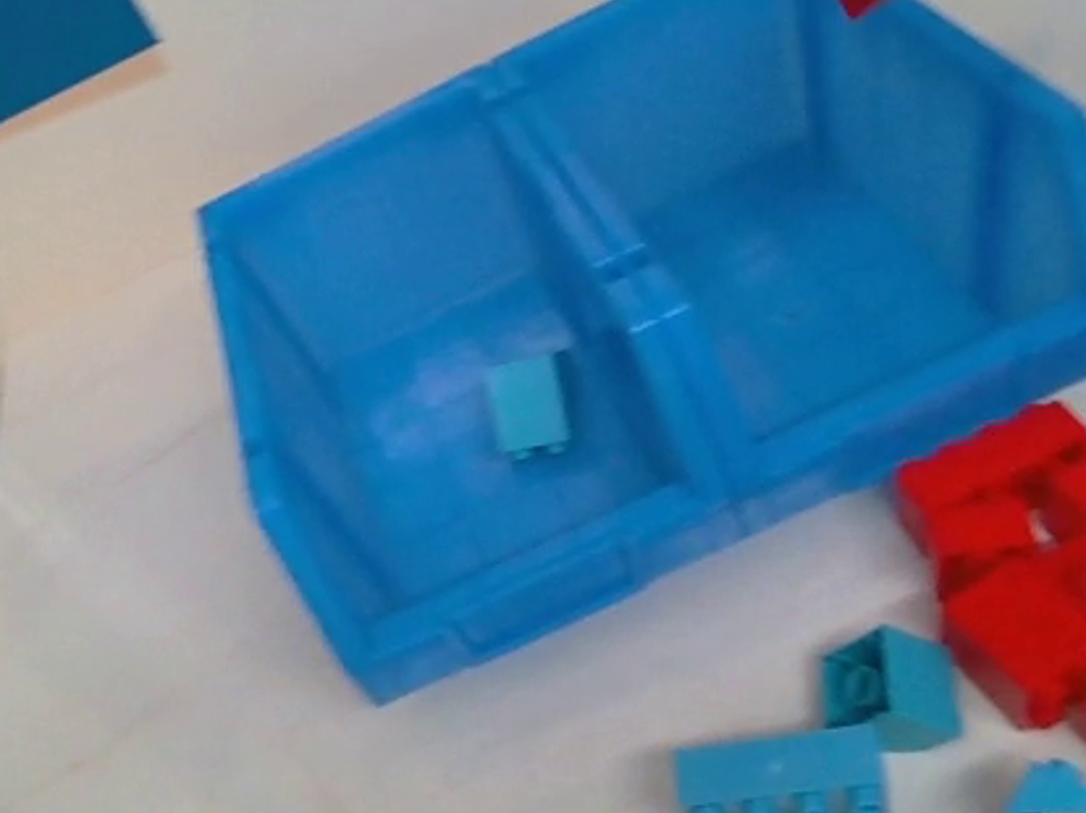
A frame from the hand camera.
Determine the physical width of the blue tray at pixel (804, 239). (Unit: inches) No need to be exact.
12 inches
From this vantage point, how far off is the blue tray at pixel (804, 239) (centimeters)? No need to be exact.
49 centimeters
